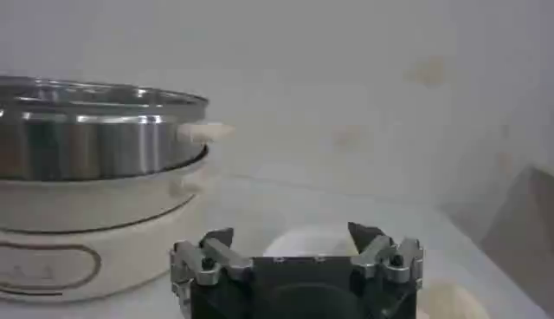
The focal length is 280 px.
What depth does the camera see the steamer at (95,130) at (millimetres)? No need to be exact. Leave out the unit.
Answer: 252
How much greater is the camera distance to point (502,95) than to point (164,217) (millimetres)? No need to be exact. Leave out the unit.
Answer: 285
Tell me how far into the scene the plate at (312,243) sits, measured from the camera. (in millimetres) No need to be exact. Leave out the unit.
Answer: 466
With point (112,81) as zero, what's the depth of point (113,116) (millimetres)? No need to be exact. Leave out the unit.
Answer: -466
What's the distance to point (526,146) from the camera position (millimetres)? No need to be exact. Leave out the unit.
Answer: 637
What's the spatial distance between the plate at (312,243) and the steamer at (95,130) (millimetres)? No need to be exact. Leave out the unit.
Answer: 346
